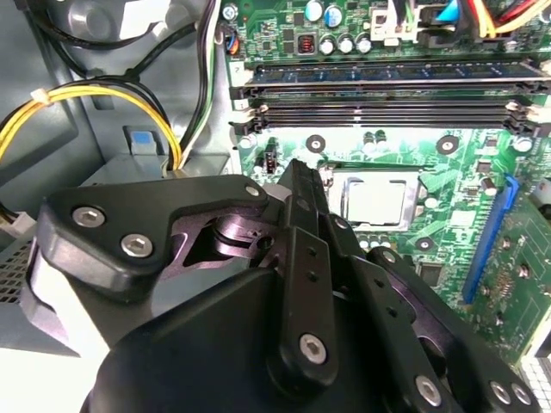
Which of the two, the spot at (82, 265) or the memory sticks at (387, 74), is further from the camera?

The memory sticks at (387, 74)

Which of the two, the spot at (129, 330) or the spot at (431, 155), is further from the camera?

The spot at (431, 155)

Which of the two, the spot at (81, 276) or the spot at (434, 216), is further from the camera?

The spot at (434, 216)

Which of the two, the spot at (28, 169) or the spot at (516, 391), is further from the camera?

The spot at (28, 169)

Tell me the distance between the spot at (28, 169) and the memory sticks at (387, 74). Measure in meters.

0.197 metres

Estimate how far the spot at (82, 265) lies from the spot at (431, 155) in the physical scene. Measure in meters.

0.190 metres

